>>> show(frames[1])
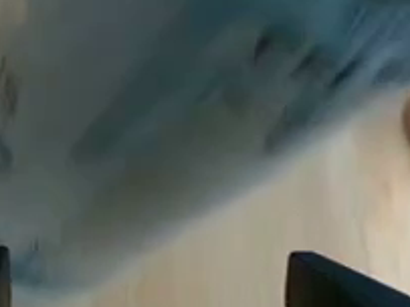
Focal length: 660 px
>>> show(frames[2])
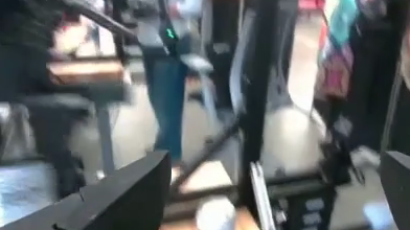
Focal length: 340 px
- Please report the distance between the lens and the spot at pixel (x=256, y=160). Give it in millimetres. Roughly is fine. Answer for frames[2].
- 689 mm.
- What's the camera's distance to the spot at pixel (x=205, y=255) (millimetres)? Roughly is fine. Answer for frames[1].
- 220 mm.
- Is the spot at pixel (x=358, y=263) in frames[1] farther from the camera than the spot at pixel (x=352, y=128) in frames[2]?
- No.
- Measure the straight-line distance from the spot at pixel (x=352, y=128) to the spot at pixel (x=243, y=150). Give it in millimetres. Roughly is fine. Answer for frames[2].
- 267 mm.
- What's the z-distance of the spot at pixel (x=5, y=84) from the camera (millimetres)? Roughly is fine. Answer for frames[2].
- 227 mm.
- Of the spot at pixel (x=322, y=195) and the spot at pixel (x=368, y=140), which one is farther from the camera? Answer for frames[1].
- The spot at pixel (x=368, y=140).
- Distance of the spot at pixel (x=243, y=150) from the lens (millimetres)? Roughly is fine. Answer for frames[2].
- 678 mm.
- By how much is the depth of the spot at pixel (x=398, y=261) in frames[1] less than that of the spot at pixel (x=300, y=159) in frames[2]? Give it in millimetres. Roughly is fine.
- 2017 mm.
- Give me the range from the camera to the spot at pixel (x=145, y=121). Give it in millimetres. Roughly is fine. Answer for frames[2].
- 2817 mm.
